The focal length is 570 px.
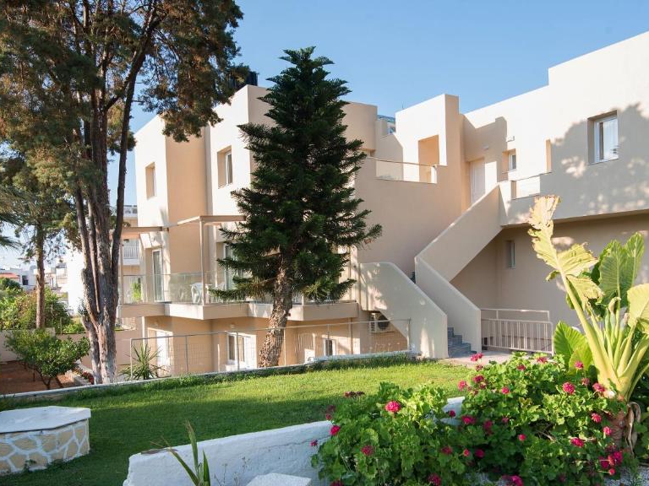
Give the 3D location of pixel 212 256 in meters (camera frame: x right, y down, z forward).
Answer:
(-4.22, 0.49, 21.13)

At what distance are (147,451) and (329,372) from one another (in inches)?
322

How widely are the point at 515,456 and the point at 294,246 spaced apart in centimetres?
909

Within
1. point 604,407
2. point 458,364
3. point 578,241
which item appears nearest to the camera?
point 604,407

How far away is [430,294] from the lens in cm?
1583

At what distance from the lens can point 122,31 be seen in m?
13.3

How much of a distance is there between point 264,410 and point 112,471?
322cm

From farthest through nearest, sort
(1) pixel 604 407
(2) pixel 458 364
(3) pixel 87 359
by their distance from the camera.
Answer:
(3) pixel 87 359, (2) pixel 458 364, (1) pixel 604 407

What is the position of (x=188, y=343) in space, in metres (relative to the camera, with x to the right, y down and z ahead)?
(-4.92, 3.66, 20.27)

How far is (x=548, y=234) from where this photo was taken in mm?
7260

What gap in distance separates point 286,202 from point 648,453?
9.02 meters

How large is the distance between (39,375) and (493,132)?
18.7 metres

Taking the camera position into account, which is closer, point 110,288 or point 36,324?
point 110,288

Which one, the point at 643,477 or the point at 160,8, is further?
the point at 160,8

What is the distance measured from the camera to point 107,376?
1472 cm

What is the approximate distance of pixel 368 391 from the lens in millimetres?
10312

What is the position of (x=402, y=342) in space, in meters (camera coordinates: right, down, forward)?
(2.25, 2.87, 16.45)

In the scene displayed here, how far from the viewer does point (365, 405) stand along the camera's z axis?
208 inches

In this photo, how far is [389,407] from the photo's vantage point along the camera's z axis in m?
5.01

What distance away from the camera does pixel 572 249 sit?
7.10 metres

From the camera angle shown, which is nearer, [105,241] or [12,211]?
[105,241]

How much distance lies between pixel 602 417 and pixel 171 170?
18.3 meters

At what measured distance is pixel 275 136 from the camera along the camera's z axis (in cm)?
1386
